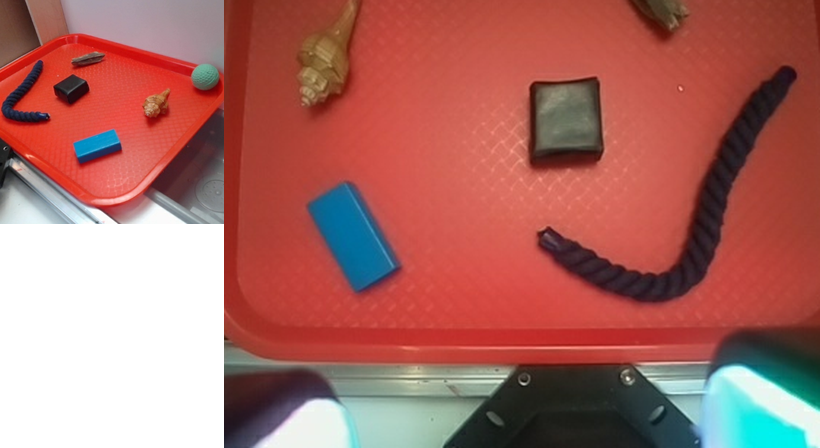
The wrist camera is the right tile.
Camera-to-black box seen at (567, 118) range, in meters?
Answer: 0.292 m.
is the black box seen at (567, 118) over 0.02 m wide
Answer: Yes.
